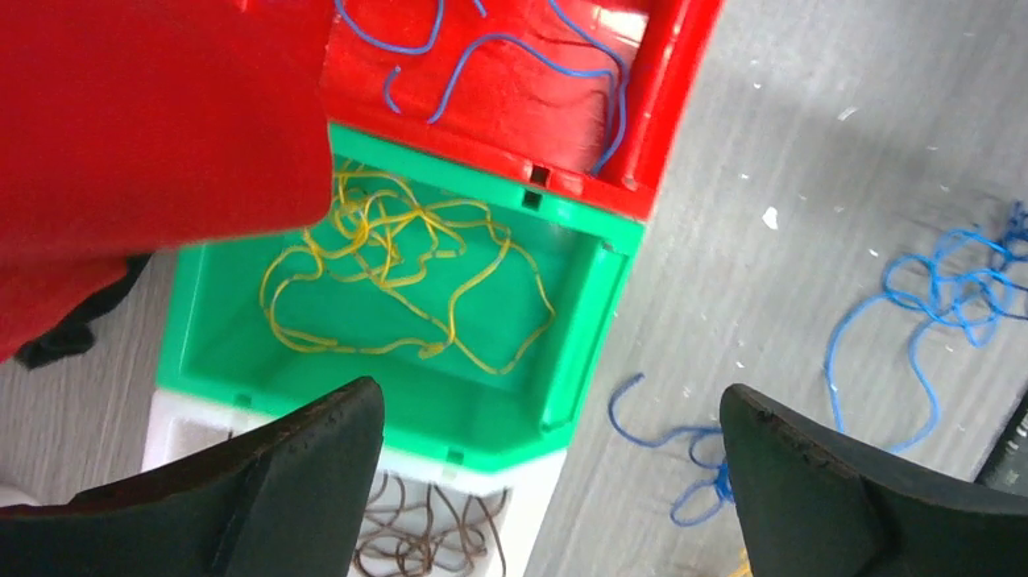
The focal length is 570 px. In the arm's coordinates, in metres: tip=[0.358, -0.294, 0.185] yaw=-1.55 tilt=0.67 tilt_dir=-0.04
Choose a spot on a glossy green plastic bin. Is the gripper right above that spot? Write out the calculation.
Glossy green plastic bin: pixel (475, 420)
Going straight down, the gripper lands at: (540, 295)
Gap right in the image ≈ -0.031 m
Gap up in the image ≈ -0.052 m
Image right, in the arm's axes = (cos(yaw), sin(yaw)) = (cos(-1.55), sin(-1.55)) = (0.021, -1.000)
Image up, in the arm's axes = (-sin(yaw), cos(yaw)) = (1.000, 0.021)
Move = gap right × image right + gap up × image up = -0.031 × (0.021, -1.000) + (-0.052) × (1.000, 0.021) = (-0.053, 0.030) m
Goal = tip + move = (0.358, -0.294) + (-0.053, 0.030) = (0.305, -0.264) m
Length of the move = √((-0.053)² + 0.030²) = 0.061 m
Lined up (within 0.02 m)? 0.061 ≥ 0.02, so no
